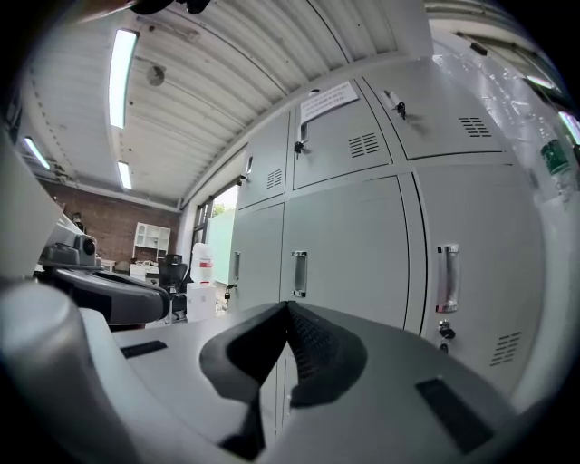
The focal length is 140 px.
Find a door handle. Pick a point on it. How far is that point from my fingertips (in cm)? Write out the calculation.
Where the fingertips would meet: at (281, 297), depth ~ 10.7 cm
Door handle: at (298, 275), depth ~ 32.2 cm
Forward = object depth - fingertip depth = 32.2 - 10.7 = 21.5 cm
Right of the fingertips ~ 2.8 cm
Down from the fingertips ~ 4.9 cm
Distance = sqrt(forward**2 + right**2 + down**2) = sqrt(21.5**2 + 2.8**2 + 4.9**2) = 22.2 cm
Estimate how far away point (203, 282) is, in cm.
133.9
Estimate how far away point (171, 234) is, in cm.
317.9
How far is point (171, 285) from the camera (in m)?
1.78
